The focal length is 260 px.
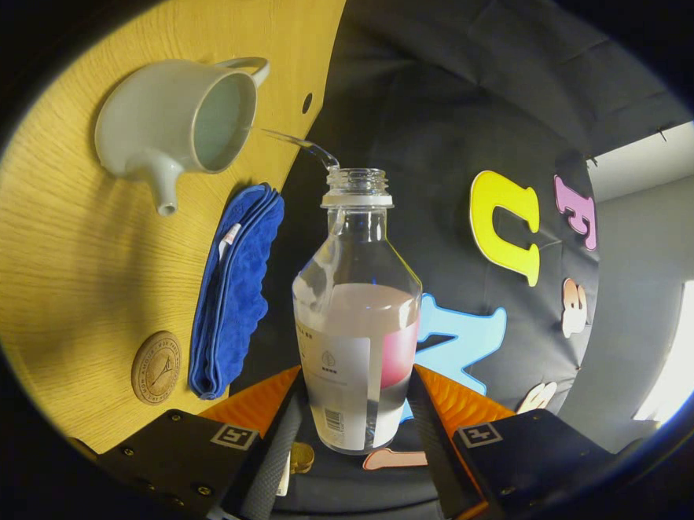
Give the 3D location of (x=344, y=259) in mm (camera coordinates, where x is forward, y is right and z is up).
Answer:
(96, -1, 0)

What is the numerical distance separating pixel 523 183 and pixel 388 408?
775mm

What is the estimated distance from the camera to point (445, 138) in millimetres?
553

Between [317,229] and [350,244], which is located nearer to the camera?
[350,244]

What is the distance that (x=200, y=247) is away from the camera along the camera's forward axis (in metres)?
0.239

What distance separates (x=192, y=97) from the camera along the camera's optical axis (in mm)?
63

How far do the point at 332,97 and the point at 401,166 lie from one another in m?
0.280

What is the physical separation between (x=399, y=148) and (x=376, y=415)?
23.85 inches

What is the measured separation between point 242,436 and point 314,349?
48 millimetres

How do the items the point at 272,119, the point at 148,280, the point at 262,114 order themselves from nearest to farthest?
the point at 148,280 → the point at 262,114 → the point at 272,119

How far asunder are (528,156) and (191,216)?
0.905 metres

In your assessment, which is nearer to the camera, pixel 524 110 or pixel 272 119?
pixel 272 119

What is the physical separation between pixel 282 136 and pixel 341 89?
30.8cm

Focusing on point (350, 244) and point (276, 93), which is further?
point (276, 93)

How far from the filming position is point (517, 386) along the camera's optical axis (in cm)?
54.3

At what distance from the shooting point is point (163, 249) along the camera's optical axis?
0.170 metres

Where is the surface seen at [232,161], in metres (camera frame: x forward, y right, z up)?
(0.116, -0.063, 0.061)

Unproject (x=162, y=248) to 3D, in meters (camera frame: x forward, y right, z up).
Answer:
(0.168, -0.154, 0.011)

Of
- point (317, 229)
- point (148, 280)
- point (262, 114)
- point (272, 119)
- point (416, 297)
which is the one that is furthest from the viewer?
point (317, 229)

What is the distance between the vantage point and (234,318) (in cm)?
30.5

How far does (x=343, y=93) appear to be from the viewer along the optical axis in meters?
0.523

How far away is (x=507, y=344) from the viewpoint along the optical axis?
1.794 ft

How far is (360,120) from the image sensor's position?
1.723 ft
